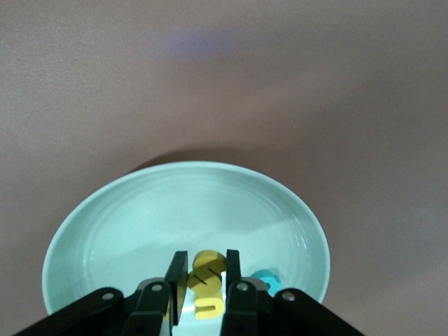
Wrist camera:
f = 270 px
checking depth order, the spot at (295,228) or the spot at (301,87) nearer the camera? The spot at (301,87) is closer.
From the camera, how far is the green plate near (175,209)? I'd say 7.6 inches.
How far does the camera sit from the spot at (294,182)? The camera is 7.8 inches from the spot at (294,182).
